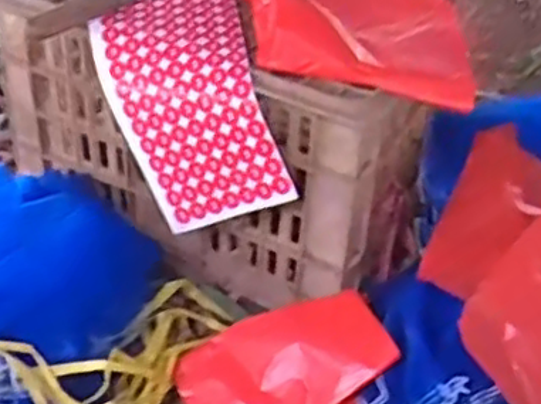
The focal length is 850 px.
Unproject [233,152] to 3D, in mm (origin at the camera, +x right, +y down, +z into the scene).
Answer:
(-38, -51, 887)

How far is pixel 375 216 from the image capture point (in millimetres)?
972

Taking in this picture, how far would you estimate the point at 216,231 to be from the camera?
3.346ft

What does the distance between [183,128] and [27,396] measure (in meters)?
0.311

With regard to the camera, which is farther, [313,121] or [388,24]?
[388,24]

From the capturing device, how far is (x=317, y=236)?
932mm

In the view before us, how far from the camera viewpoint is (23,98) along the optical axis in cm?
104.6

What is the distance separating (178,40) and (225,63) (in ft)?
0.216

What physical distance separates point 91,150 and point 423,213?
1.357 ft

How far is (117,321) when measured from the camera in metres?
0.952

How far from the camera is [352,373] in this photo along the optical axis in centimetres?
86.0

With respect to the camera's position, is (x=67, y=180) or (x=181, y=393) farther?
(x=67, y=180)

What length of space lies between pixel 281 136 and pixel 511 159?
0.273 meters

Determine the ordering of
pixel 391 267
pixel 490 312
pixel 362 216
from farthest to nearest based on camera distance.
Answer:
pixel 391 267, pixel 362 216, pixel 490 312

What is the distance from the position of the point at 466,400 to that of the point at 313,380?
6.19 inches

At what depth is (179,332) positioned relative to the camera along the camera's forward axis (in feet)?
3.064

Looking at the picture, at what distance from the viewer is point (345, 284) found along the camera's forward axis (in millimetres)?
961

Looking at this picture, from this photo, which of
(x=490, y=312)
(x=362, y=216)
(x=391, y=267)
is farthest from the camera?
(x=391, y=267)

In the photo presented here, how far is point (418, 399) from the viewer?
83.1 centimetres

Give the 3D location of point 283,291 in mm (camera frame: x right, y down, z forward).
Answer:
(15, 107, 1012)

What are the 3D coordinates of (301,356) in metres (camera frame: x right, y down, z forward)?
(0.032, 0.161, 0.878)

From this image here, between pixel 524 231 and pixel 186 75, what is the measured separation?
390mm
